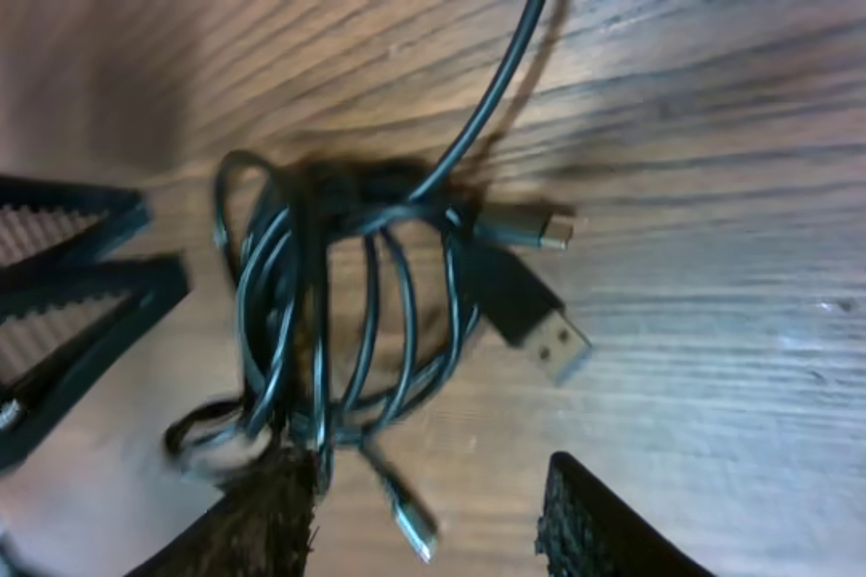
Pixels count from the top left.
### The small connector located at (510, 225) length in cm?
2.9 centimetres

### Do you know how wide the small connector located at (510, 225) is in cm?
1.2 centimetres

